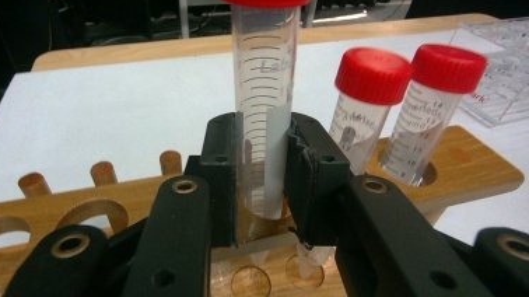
- Which half of the photo, left or right, would you crop off to get rid of the red cap seen at (375, 72)?
- right
- To set a sponge in the same half of the image as the part of the wooden tube rack seen at (470, 174), should the robot put it in the right or left half?
- right
- For a person standing where the camera is and facing the same way, which hand, left or right, is farther from the red cap seen at (375, 72)?
- left
